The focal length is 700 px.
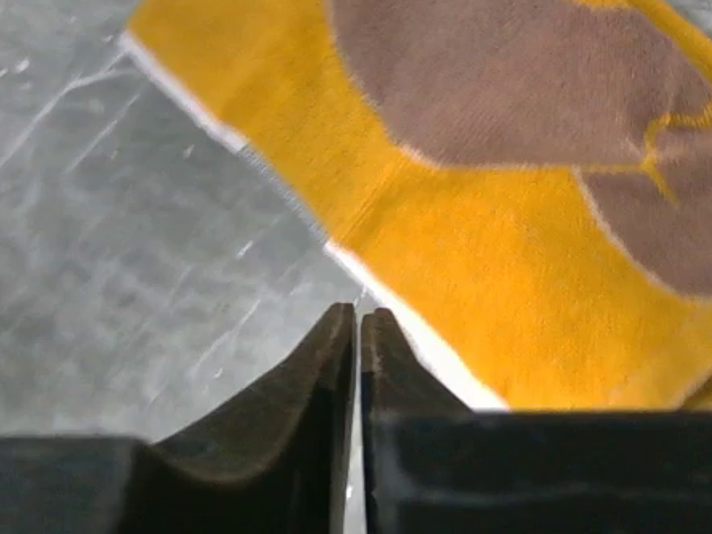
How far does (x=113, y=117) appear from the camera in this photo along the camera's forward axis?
11.57 inches

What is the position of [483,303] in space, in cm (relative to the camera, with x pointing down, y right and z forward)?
(1.1, 4.0, 21.7)

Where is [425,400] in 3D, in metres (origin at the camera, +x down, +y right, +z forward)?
(0.017, 0.009, 0.089)

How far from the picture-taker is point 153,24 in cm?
25.6

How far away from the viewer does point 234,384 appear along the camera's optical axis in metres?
0.273

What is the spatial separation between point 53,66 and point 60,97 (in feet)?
0.046

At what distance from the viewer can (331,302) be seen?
0.840 feet

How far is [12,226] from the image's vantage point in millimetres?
317

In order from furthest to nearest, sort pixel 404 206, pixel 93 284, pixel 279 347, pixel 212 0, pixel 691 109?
pixel 93 284 → pixel 279 347 → pixel 212 0 → pixel 404 206 → pixel 691 109

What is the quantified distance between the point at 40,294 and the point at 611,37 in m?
0.254

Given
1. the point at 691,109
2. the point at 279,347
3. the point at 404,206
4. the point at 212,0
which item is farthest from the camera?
the point at 279,347

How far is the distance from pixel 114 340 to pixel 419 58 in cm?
17.3

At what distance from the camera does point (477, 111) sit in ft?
0.679

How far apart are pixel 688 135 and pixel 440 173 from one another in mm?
72

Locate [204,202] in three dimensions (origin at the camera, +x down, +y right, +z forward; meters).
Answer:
(-0.026, -0.059, 0.277)

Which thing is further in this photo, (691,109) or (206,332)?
(206,332)

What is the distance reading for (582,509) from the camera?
3.2cm

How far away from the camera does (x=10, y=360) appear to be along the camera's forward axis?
1.046 ft

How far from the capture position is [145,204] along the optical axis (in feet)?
0.945

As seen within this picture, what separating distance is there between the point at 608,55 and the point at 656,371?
0.294ft

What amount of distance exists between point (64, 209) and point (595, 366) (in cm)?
22.8

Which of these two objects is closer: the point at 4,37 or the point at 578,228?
the point at 578,228
